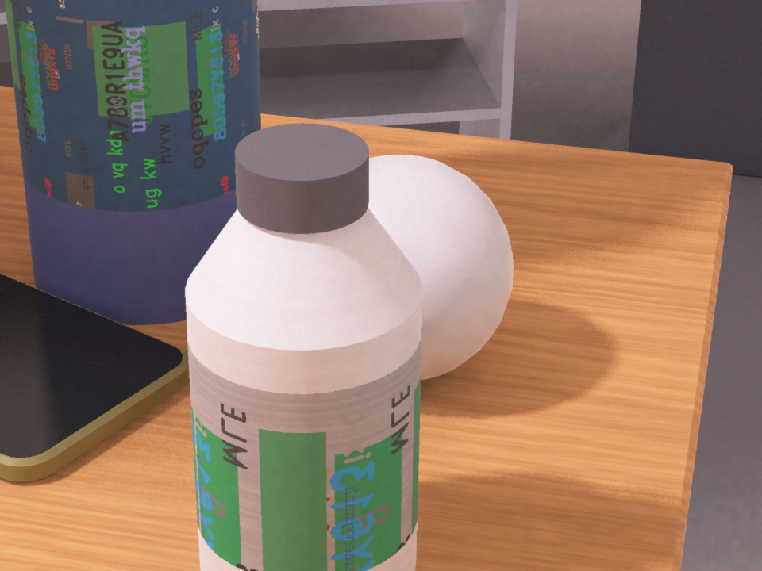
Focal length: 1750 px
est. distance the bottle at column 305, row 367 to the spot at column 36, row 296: 18 cm.
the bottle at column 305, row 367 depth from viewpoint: 39 cm.
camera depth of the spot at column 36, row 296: 55 cm.
